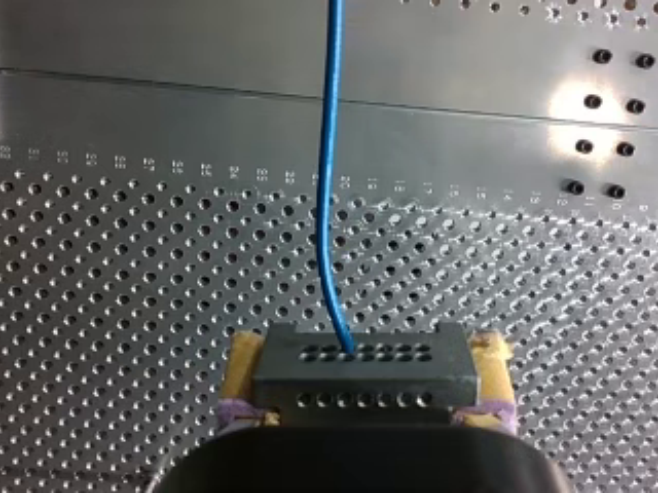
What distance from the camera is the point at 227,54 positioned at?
40.0 cm

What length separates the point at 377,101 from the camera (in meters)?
0.40

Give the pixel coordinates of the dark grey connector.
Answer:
(364, 376)

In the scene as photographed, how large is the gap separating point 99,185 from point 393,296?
21.4 cm

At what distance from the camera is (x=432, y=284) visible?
1.428 feet

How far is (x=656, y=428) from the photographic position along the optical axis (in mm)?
463

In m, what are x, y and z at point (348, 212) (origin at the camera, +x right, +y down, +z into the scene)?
(0.013, -0.023, 0.425)

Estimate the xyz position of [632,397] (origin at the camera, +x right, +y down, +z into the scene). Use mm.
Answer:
(230, 115, 458)

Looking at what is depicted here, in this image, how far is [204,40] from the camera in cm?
39.8

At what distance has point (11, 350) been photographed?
457 millimetres

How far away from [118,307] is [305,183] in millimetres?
160

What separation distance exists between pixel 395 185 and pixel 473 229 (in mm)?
63

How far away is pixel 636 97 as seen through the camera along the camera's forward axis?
39.8 cm

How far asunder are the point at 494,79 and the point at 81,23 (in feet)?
0.86

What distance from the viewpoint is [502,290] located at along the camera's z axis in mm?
438
